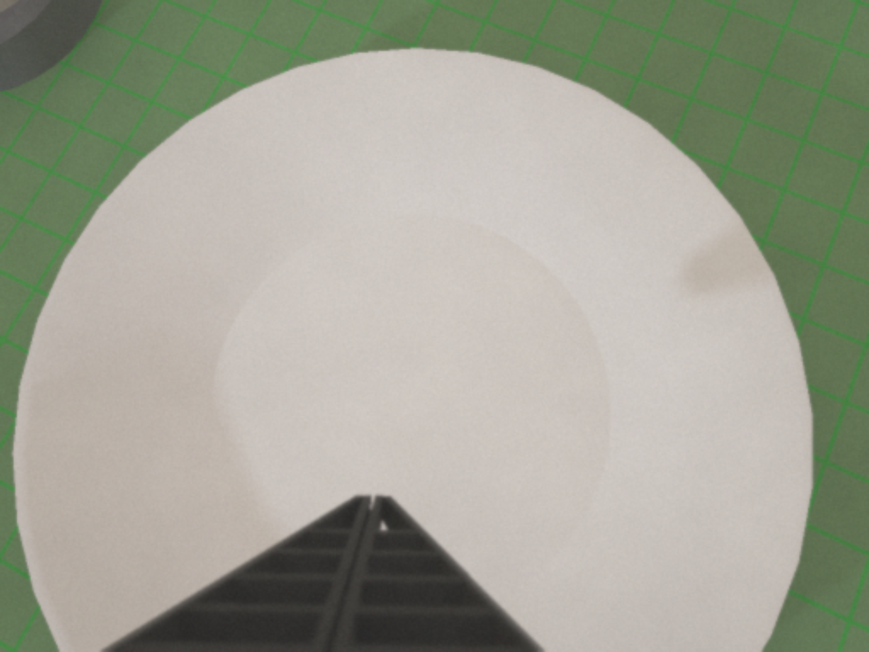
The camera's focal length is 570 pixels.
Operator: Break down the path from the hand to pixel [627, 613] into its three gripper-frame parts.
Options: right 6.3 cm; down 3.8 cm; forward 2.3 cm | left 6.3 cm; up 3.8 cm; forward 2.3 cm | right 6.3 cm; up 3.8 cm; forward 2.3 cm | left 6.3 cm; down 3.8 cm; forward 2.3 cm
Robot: right 6.3 cm; down 3.8 cm; forward 2.3 cm
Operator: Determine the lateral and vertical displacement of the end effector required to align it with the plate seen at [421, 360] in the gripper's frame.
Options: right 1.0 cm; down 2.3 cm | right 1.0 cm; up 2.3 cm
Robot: right 1.0 cm; up 2.3 cm
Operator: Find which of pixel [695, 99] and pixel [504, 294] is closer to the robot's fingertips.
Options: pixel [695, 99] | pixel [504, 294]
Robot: pixel [504, 294]
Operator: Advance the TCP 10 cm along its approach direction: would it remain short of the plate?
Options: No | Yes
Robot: No
